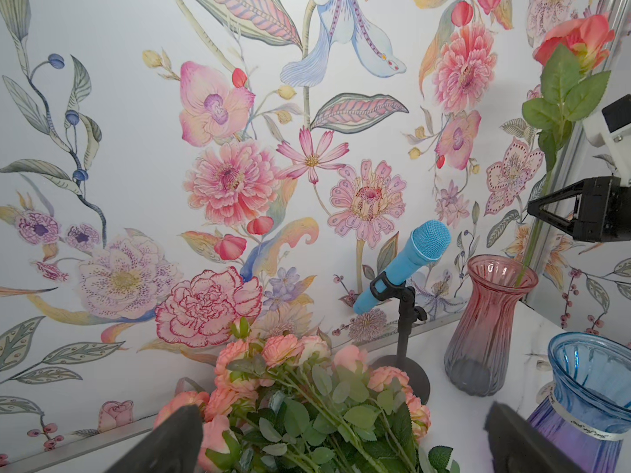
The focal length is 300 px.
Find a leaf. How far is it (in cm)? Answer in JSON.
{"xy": [353, 112], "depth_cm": 43.2}
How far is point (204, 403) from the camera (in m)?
0.401
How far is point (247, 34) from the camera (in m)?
0.346
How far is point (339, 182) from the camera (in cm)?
46.8
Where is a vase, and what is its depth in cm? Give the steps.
Location: (479, 345)
Endpoints: (462, 390), (507, 258)
Span in pixels = √((507 - 462)² + (390 - 258)²) = 139 px
Physical span ≈ 22.5 cm
Distance from the camera = focal length × physical span / span in pixels = 300 × 22.5 / 139 = 48.6 cm
